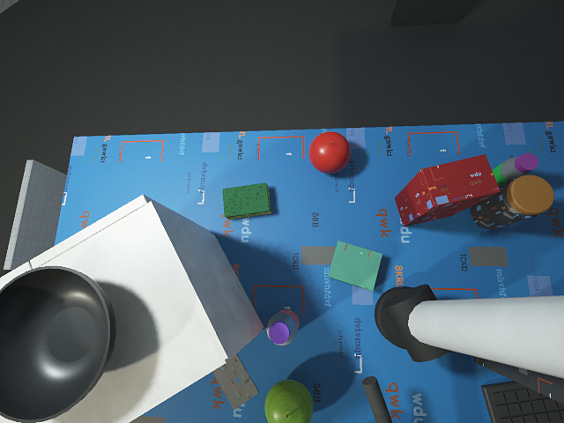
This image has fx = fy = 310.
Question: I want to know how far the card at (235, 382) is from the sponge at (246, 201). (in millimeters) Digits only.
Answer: 338

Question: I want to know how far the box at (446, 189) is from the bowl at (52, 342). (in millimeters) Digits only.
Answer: 543

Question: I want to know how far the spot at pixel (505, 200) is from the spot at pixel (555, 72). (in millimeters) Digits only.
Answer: 1720

